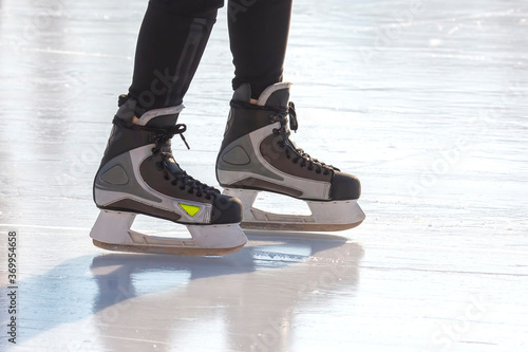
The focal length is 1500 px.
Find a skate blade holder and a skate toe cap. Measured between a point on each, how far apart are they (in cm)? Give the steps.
Skate blade holder: at (140, 242), depth: about 263.5 cm
Skate toe cap: at (344, 187), depth: about 284.5 cm
Offset in the image plane: about 38.1 cm
Depth offset = 284.5 - 263.5 = 21.0 cm
Distance = sqrt(offset in the image plane^2 + depth offset^2) = sqrt(38.1^2 + 21.0^2) = 43.5 cm
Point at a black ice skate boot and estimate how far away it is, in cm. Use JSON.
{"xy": [157, 190], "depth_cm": 264.9}
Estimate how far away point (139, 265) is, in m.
2.563
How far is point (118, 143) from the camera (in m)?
2.654
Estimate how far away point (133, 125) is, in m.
2.634
